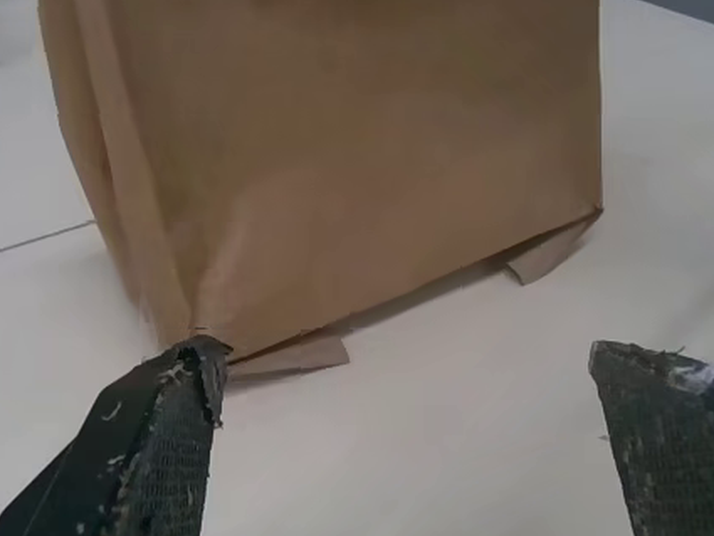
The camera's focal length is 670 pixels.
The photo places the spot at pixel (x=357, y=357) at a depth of 253 millimeters.
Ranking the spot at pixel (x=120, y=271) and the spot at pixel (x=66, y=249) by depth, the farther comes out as the spot at pixel (x=66, y=249).
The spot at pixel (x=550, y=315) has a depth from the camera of 280 millimeters.
